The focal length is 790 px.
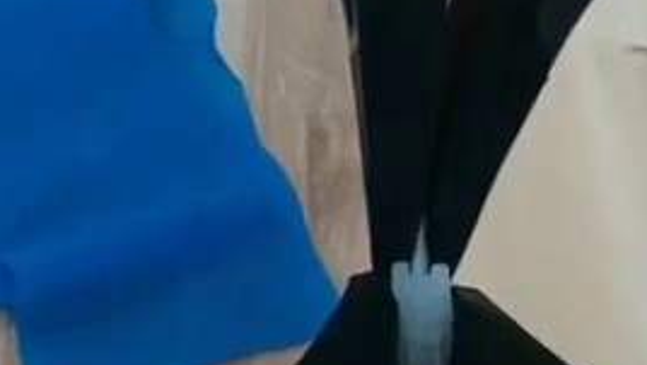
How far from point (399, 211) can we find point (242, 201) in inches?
6.56

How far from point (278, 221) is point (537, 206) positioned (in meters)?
0.107

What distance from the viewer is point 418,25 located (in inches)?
3.93

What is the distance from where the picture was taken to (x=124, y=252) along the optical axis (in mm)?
247

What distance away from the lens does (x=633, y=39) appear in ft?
1.244

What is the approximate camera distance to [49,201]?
0.259 metres

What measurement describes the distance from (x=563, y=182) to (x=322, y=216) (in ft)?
0.346

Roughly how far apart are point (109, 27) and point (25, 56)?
0.105 feet

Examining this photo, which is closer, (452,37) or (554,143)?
(452,37)

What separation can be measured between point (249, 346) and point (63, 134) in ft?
0.325

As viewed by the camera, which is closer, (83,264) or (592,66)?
(83,264)

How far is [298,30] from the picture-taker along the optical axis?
338 millimetres

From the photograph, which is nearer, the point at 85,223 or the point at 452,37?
the point at 452,37

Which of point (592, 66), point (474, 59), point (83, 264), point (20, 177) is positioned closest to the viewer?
point (474, 59)

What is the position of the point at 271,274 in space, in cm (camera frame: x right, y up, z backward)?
(-1.8, -3.1, -26.8)

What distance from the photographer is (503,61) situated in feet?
0.333

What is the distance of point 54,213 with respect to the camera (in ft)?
0.838

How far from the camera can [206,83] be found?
0.297m

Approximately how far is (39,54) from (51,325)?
102 millimetres

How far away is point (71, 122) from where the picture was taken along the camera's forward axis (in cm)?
27.9

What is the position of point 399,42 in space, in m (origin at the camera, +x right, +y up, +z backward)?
(0.010, 0.018, -0.100)

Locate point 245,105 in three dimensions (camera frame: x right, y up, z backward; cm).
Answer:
(-3.0, 3.0, -30.1)

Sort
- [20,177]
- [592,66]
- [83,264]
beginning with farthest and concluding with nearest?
[592,66], [20,177], [83,264]
